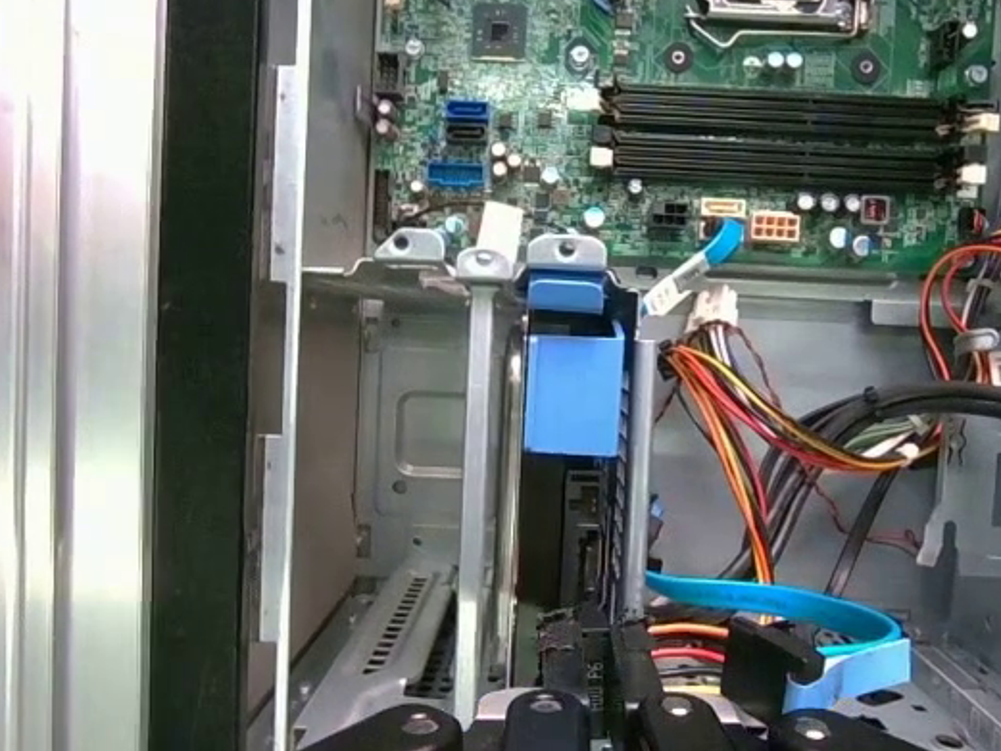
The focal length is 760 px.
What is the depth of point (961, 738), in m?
0.24
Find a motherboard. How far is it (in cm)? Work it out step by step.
Location: (633, 68)
Endpoints: (373, 83), (988, 83)
Size in pixels = 988 - 373 = 615 px
True size ≈ 24.8 cm
Distance from the camera = focal length · true size / size in pixels = 760 · 24.8 / 615 = 30.6 cm
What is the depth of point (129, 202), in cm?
33.1
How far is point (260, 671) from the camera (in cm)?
16.4
